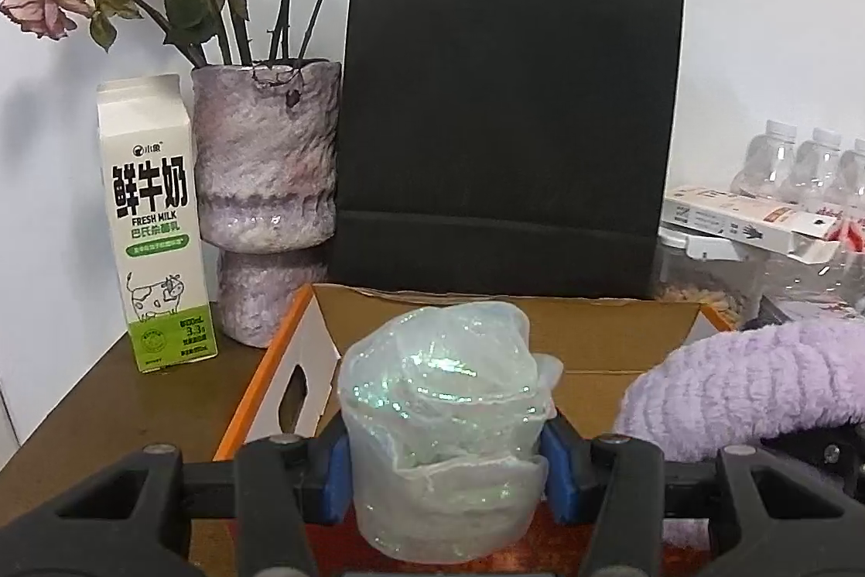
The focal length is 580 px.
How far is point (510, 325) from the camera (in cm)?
13.3
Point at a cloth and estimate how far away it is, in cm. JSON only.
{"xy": [723, 389], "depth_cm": 14.6}
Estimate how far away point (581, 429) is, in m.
0.406
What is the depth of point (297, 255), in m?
0.463
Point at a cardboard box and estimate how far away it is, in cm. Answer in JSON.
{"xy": [606, 344], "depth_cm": 46.2}
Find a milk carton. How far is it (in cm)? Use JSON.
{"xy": [142, 117], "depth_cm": 37.6}
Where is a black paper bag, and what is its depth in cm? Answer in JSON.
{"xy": [507, 113], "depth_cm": 41.7}
